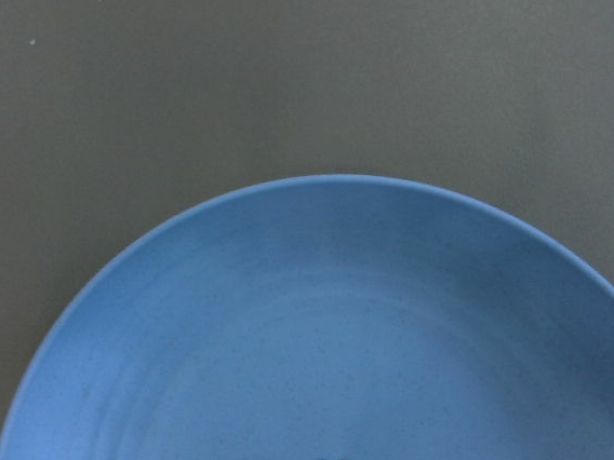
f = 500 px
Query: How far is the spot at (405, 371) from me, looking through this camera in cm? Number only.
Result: 17.4
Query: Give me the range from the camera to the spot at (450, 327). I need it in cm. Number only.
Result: 17.5
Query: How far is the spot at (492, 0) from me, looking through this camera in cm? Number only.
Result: 19.0
